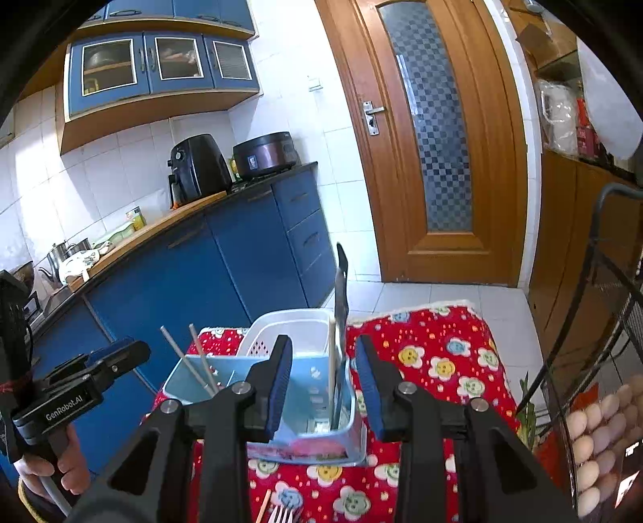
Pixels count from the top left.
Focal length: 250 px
What's the camera's distance to the holder located at (x=306, y=406)?
Answer: The estimated depth of the holder located at (x=306, y=406) from the camera is 249 mm.
Point (x=260, y=435) is how far from the camera?
Answer: Measured from the camera, point (x=260, y=435) is 63 mm away.
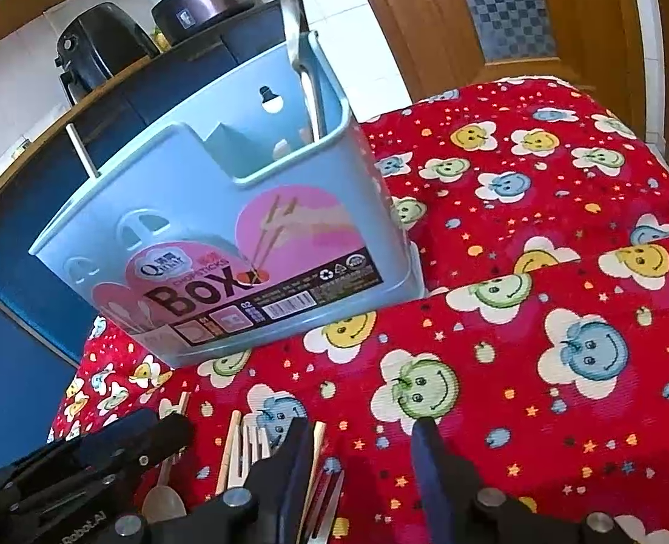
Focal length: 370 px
What's the camera's distance to point (x=504, y=352)?
Answer: The estimated depth of point (x=504, y=352) from the camera is 139 mm.
The metal fork located at (x=318, y=532) is how far from the camera?
Answer: Measured from the camera, the metal fork located at (x=318, y=532) is 123 mm away.
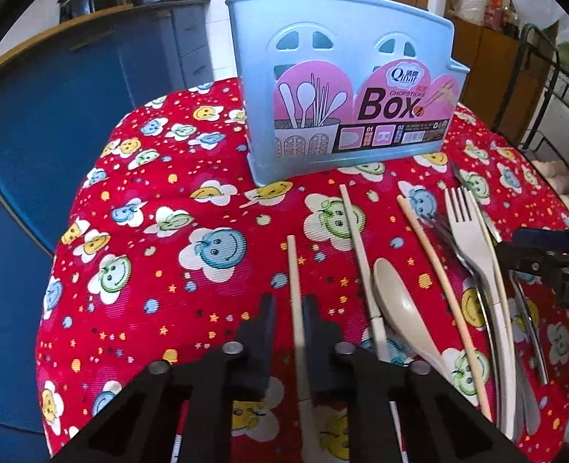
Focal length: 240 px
What's the camera's distance to the pale chopstick located at (x=295, y=267)?
Answer: The estimated depth of the pale chopstick located at (x=295, y=267) from the camera is 132 mm.
The red smiley tablecloth located at (x=158, y=243) is how far from the camera?
Answer: Measured from the camera, the red smiley tablecloth located at (x=158, y=243) is 144 mm away.
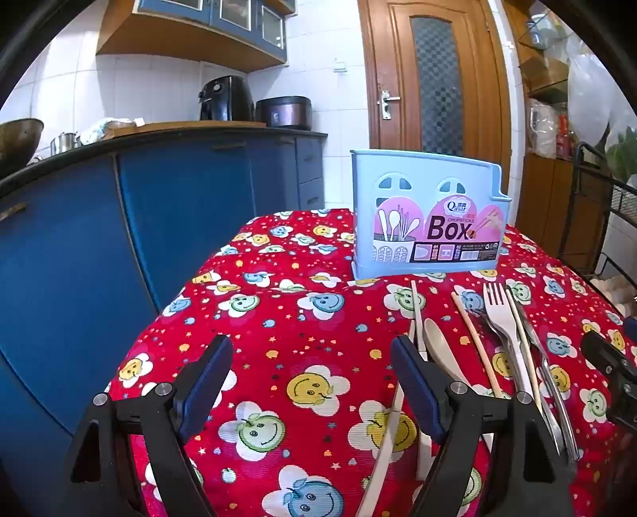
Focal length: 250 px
What's the camera's distance to the blue kitchen counter located at (x=159, y=207)?
Answer: The estimated depth of the blue kitchen counter located at (x=159, y=207) from the camera is 461 mm.
Point (x=291, y=104) is how far from the camera?
Answer: Measured from the camera, point (x=291, y=104) is 1035 mm away.
